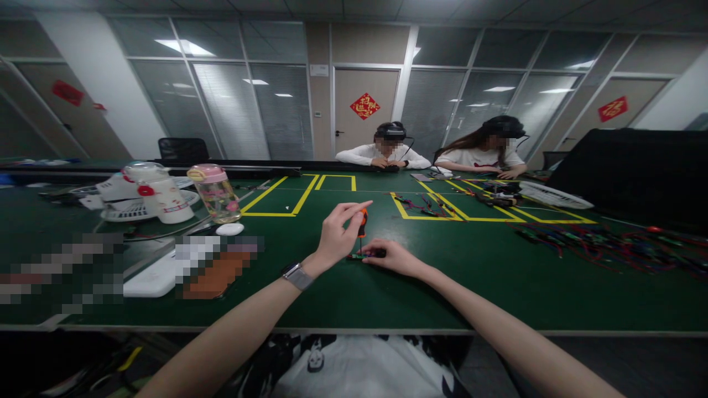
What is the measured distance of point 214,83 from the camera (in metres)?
2.819

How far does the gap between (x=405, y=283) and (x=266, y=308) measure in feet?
0.763

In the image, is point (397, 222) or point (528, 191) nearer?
point (397, 222)

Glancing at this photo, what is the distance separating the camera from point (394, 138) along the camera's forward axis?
1.181m

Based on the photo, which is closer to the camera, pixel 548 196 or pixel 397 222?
pixel 397 222

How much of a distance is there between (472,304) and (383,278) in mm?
138

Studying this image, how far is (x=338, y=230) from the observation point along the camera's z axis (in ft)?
0.877

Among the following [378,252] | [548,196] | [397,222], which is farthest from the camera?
[548,196]

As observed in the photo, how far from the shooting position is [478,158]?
4.529 feet

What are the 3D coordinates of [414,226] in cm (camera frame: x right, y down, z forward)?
(20.8, 14.3, 54.0)

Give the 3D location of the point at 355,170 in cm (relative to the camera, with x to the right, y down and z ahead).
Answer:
(4.8, -22.8, 132.9)

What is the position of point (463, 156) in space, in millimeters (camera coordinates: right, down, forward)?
(940, -388, 1395)

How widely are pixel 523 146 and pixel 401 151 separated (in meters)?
3.672

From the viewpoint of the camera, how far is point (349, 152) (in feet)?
4.080

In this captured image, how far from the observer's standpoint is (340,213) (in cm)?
28.3

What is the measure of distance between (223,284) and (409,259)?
1.082ft

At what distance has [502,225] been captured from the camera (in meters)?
0.530

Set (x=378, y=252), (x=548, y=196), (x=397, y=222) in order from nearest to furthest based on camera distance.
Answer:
(x=378, y=252) → (x=397, y=222) → (x=548, y=196)

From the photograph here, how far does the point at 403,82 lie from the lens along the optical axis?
2488 mm

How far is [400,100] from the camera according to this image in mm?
2721

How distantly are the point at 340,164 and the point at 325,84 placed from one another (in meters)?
2.138

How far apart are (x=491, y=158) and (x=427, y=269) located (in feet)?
5.234
